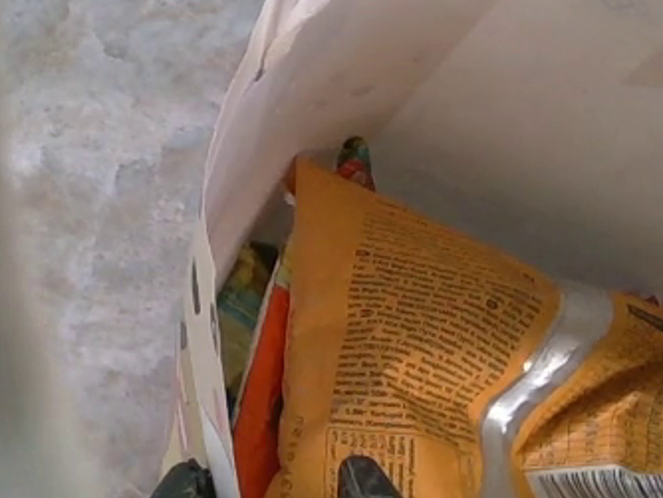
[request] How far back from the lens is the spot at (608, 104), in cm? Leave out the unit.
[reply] 18.1
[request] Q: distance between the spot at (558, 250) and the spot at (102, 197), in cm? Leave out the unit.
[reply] 20.0
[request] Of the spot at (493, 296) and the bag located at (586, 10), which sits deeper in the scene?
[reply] spot at (493, 296)
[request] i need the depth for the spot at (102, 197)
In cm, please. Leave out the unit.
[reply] 34.7
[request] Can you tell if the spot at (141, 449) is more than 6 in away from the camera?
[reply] Yes
